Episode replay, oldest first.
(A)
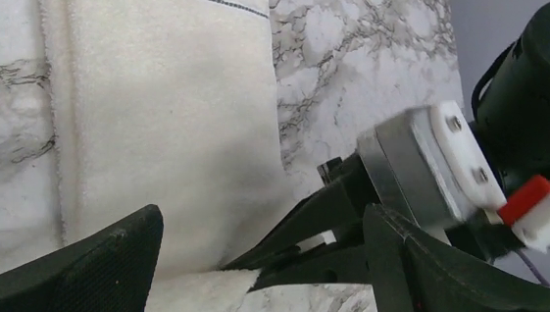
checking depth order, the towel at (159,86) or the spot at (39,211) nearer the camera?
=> Going with the spot at (39,211).
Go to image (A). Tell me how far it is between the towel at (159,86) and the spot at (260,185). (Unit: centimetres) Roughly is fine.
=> About 11 cm.
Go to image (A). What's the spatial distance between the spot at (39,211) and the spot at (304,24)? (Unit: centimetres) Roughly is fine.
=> 26 cm
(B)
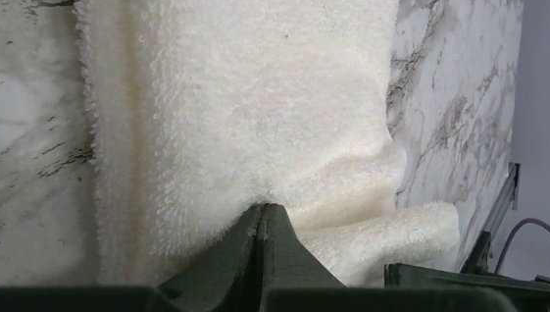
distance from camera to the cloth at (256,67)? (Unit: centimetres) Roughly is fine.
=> The camera is 13 cm from the cloth at (256,67).
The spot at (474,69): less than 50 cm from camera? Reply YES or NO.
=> YES
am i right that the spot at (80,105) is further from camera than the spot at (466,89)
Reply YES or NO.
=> NO
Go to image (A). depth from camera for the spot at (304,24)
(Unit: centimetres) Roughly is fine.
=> 38 cm from the camera.
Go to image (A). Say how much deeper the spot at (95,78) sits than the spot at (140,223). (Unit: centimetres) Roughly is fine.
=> I'd say 10 cm.
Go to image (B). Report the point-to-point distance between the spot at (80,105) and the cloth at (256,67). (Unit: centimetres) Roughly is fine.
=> Approximately 5 cm.
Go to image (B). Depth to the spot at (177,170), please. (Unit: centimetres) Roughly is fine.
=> Roughly 11 cm from the viewpoint.
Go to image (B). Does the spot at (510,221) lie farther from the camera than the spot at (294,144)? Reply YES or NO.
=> YES
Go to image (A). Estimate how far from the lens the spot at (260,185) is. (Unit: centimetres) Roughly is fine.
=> The camera is 32 cm from the spot at (260,185).
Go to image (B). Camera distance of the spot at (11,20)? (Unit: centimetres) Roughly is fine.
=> I'd say 9 cm.
